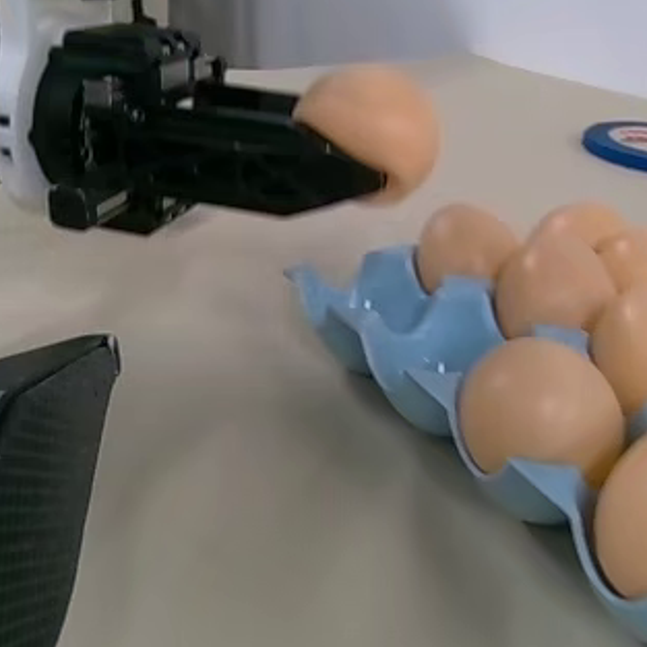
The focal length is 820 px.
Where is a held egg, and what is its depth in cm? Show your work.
Location: (371, 125)
Edges: (333, 71), (424, 181)
Size in pixels = √((424 − 333)² + (181 − 71)²) = 143 px
Actual size ≈ 4.2 cm
Distance from the camera = focal length × actual size / size in pixels = 820 × 4.2 / 143 = 24.1 cm
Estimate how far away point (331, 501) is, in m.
0.230
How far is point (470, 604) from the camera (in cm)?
19.9
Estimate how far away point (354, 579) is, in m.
0.204
